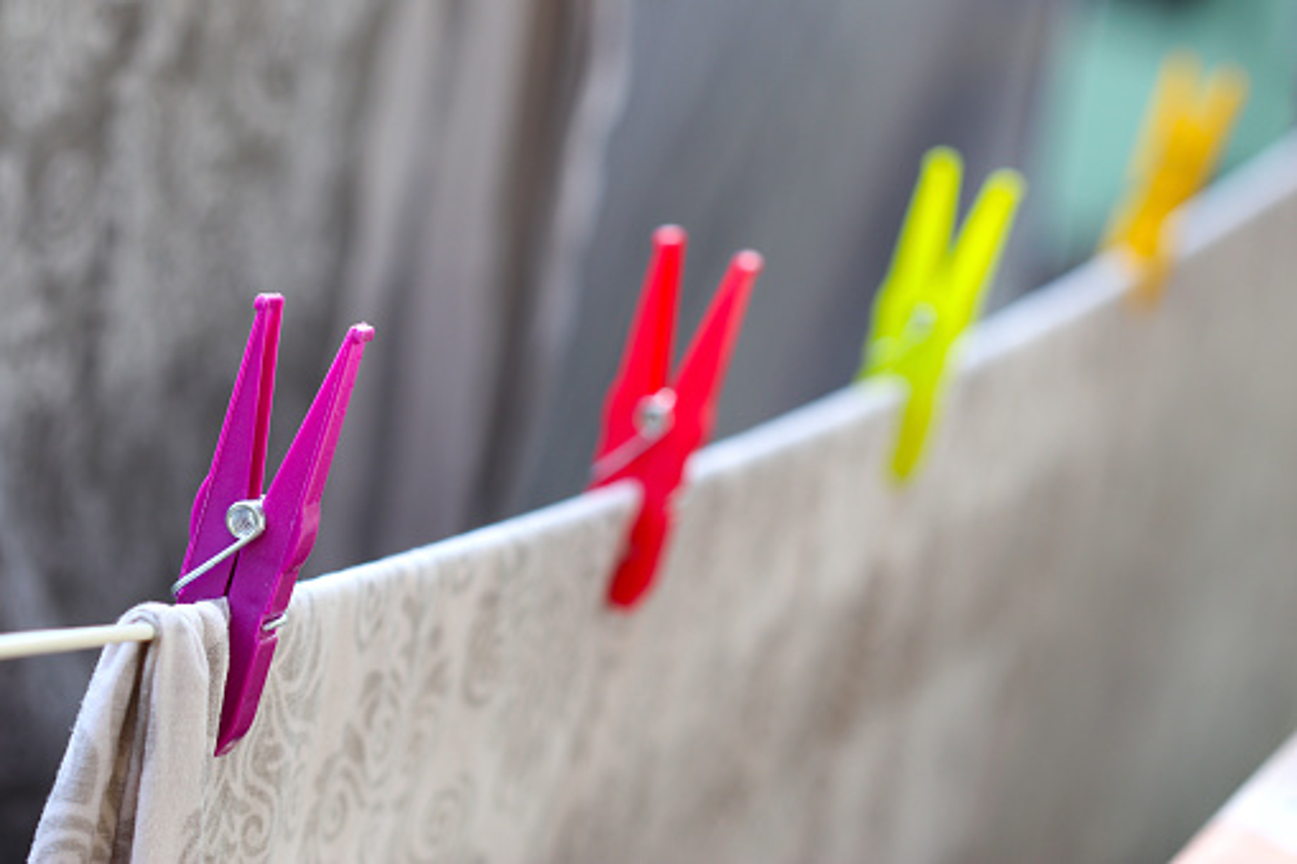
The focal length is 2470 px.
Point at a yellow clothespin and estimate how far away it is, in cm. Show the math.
Pixel: (936, 289)
Edges: (893, 475), (956, 154)
Apparent span = √((956 − 893)² + (475 − 154)²) = 327 px
True span ≈ 7.4 cm
Distance from the camera = focal length × true span / apparent span = 2470 × 7.4 / 327 = 55.9 cm
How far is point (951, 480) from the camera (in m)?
0.620
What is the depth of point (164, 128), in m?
0.518
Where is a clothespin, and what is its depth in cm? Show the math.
Pixel: (256, 513)
Edges: (220, 753), (281, 299)
Apparent span = √((281 − 220)² + (753 − 299)²) = 458 px
True span ≈ 7.0 cm
Distance from the camera = focal length × true span / apparent span = 2470 × 7.0 / 458 = 37.8 cm
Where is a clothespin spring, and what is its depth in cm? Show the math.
Pixel: (243, 533)
Edges: (177, 592), (263, 498)
Apparent span = √((263 − 177)² + (592 − 498)²) = 127 px
True span ≈ 2.0 cm
Distance from the camera = focal length × true span / apparent span = 2470 × 2.0 / 127 = 38.9 cm
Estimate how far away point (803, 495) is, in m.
0.544
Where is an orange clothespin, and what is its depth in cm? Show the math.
Pixel: (1173, 164)
Edges: (1132, 296), (1219, 67)
Apparent span = √((1219 − 1132)² + (296 − 67)²) = 245 px
True span ≈ 7.0 cm
Distance from the camera = focal length × true span / apparent span = 2470 × 7.0 / 245 = 70.6 cm
